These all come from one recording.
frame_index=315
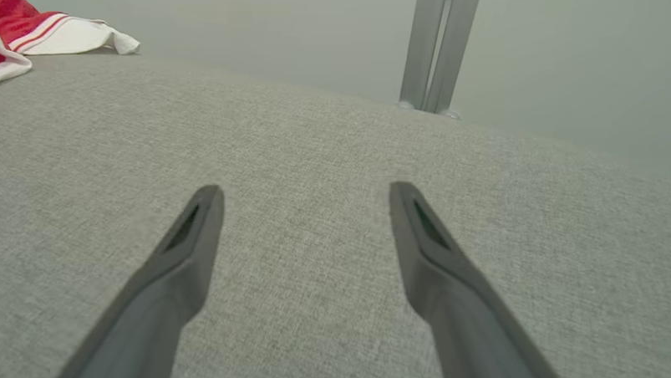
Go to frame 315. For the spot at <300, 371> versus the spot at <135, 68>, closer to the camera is the spot at <300, 371>.
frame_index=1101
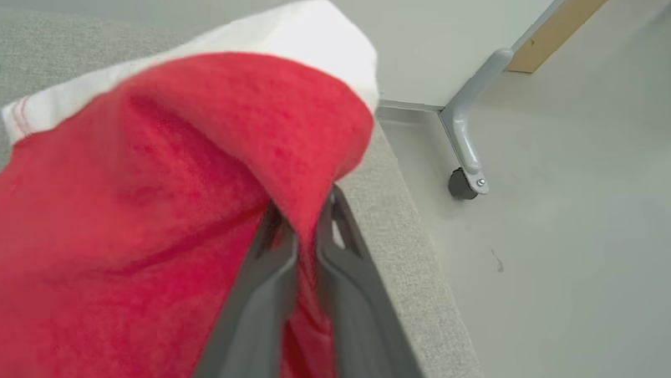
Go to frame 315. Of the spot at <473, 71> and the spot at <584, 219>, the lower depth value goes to the spot at <584, 219>.
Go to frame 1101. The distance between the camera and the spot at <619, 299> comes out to eighty-eight centimetres.
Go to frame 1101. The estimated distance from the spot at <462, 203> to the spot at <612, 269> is thirty-six centimetres.
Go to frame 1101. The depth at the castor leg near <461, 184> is eighty-three centimetres.
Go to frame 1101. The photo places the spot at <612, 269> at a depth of ninety-two centimetres.
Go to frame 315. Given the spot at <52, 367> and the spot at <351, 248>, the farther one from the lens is the spot at <351, 248>.
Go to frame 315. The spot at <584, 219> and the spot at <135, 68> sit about thirty-six centimetres from each other.
